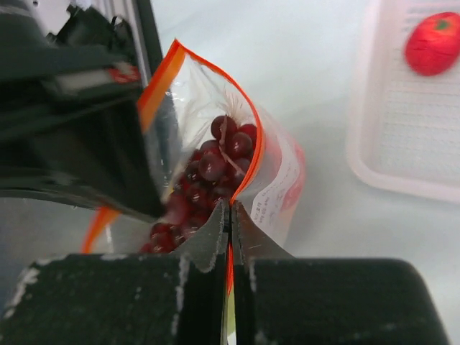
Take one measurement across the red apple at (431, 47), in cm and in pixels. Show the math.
Actual size: about 6.9 cm
Opposite edges: (431, 15), (431, 75)
Size in pixels = 75 - 15 = 60 px
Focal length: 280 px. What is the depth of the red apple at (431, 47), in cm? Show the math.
Distance from the camera = focal length * actual size / size in pixels = 280 * 6.9 / 60 = 32.2 cm
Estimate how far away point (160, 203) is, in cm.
19.1
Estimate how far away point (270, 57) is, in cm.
45.0
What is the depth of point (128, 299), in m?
0.03
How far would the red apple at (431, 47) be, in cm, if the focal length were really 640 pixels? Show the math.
Distance from the camera = focal length * actual size / size in pixels = 640 * 6.9 / 60 = 73.6 cm
